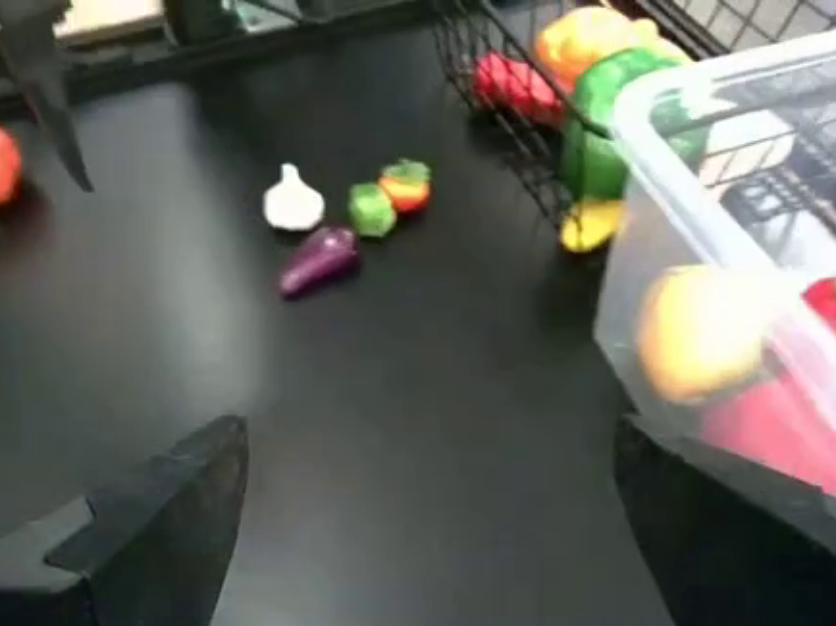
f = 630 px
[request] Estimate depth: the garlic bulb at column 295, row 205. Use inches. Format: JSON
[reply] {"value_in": 16.3}
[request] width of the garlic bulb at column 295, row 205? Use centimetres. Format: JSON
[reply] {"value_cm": 3.7}
